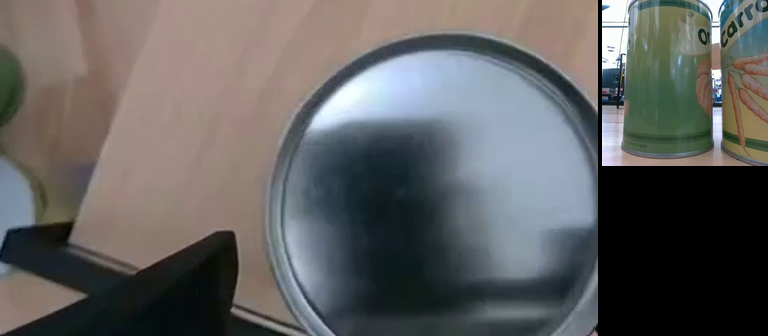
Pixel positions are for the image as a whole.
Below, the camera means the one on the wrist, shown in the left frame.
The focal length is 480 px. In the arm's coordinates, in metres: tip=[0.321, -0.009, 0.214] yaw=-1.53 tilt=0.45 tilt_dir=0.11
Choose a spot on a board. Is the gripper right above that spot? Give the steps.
Board: pixel (343, 16)
Spot straight below the gripper: (414, 248)
Error right in the picture ≈ -0.024 m
Error up in the picture ≈ 0.085 m
Picture right, in the arm's axes = (cos(yaw), sin(yaw)) = (cos(-1.53), sin(-1.53)) = (0.041, -0.999)
Picture up, in the arm's axes = (-sin(yaw), cos(yaw)) = (0.999, 0.041)
Move = error right × picture right + error up × picture up = -0.024 × (0.041, -0.999) + 0.085 × (0.999, 0.041) = (0.084, 0.027) m
Target = tip + move = (0.321, -0.009) + (0.084, 0.027) = (0.405, 0.018) m
Distance to move = √(0.084² + 0.027²) = 0.088 m
Lined up (within 0.02 m)? 0.088 ≥ 0.02, so no
